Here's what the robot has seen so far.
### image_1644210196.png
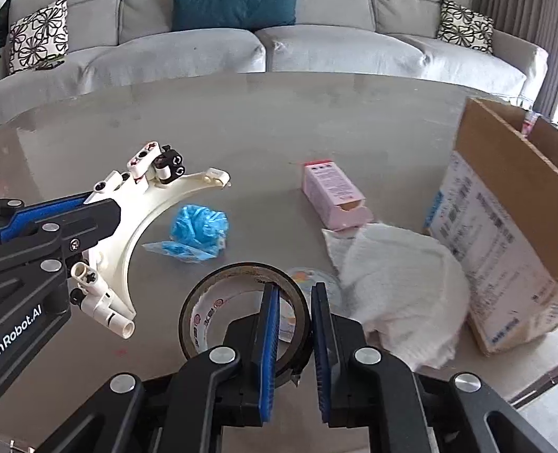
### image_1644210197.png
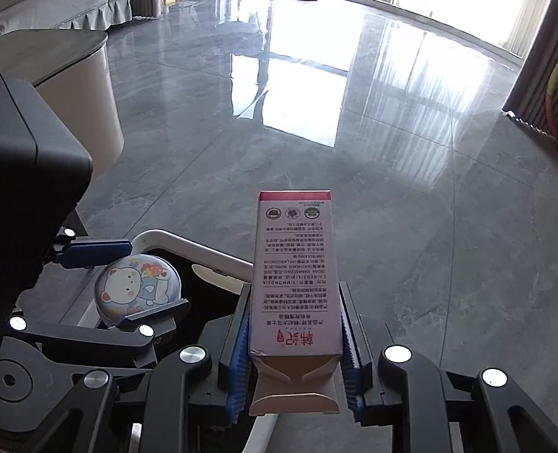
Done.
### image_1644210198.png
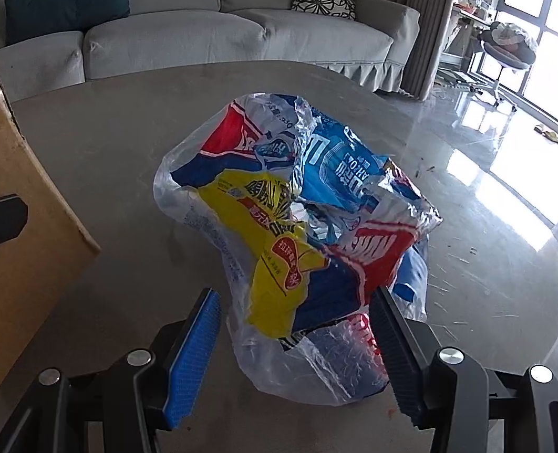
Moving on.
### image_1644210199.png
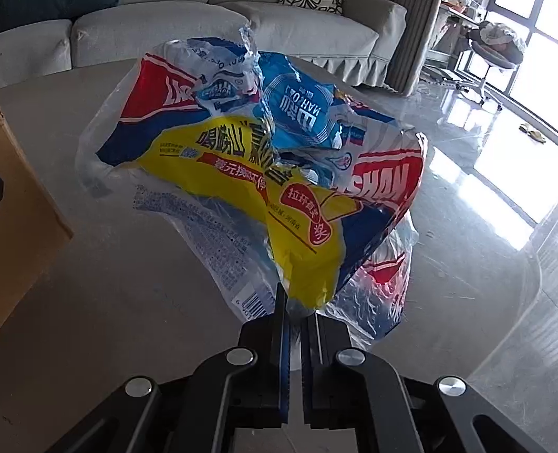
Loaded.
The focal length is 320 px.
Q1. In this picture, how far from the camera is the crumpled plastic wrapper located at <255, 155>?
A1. 117 millimetres.

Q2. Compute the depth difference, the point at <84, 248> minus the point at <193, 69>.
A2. 82 millimetres.

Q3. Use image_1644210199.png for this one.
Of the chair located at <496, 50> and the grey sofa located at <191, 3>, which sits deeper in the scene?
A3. The chair.

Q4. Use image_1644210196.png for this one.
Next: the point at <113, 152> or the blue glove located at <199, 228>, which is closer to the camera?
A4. The blue glove located at <199, 228>.

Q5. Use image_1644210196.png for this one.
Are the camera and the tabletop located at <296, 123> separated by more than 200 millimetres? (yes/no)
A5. Yes.

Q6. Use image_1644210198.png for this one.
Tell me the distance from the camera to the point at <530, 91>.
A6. 2486 millimetres.

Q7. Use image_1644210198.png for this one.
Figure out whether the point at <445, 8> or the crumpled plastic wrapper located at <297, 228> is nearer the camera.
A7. The crumpled plastic wrapper located at <297, 228>.

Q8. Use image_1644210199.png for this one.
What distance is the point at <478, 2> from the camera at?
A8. 2397 millimetres.

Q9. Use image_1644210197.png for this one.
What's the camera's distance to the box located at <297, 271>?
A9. 104 millimetres.

